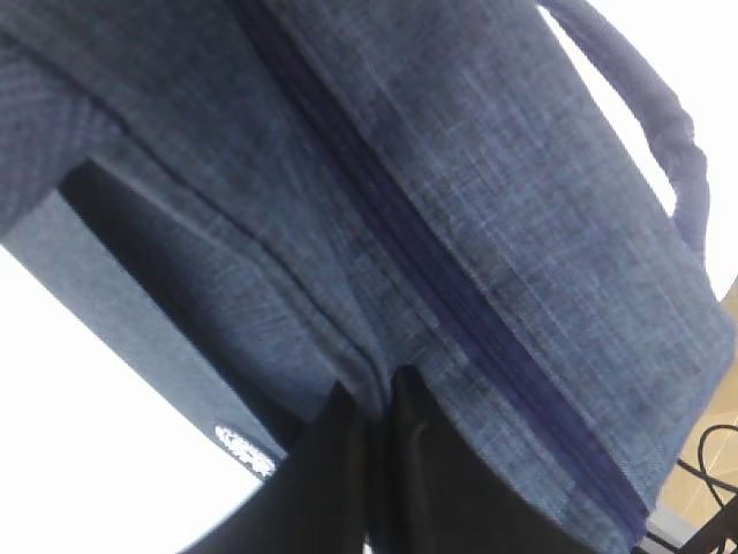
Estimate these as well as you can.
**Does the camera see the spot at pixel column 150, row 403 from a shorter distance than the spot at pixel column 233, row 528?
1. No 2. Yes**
1. No

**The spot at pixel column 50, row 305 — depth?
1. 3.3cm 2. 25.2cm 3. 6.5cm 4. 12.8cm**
2. 25.2cm

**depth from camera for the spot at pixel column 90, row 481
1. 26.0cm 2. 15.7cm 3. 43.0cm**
1. 26.0cm

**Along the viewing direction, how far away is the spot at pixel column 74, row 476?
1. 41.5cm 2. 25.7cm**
2. 25.7cm

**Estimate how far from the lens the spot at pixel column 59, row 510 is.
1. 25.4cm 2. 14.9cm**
1. 25.4cm

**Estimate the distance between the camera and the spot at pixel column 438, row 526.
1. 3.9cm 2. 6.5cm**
2. 6.5cm

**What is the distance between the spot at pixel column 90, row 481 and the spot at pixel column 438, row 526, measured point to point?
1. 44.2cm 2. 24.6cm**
2. 24.6cm

